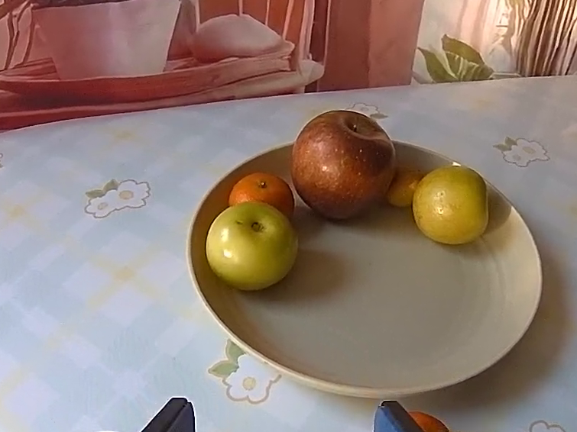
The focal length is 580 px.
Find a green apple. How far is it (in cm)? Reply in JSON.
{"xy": [252, 240], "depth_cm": 28.6}
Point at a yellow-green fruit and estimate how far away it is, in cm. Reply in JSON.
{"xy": [452, 196], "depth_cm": 31.3}
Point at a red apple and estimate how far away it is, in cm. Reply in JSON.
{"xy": [341, 151], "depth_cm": 31.2}
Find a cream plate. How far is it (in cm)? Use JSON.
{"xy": [379, 309], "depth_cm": 30.4}
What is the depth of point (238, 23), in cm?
51.9
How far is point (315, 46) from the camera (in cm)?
56.0
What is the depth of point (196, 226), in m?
0.314
